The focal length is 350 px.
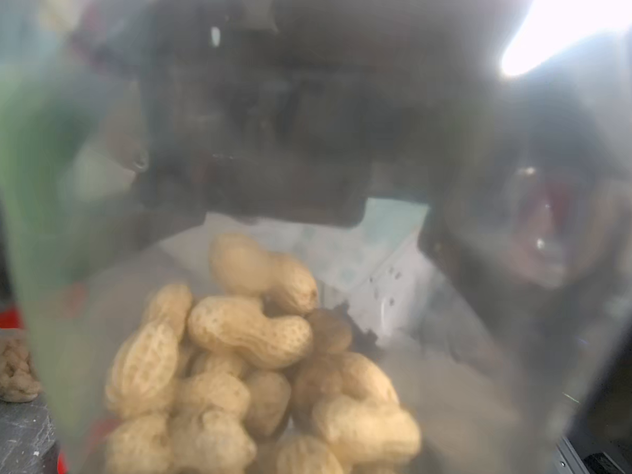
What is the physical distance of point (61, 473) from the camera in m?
0.282

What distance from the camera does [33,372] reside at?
0.312m

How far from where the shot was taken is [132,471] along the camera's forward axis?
4.6cm

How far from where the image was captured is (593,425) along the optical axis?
118 mm
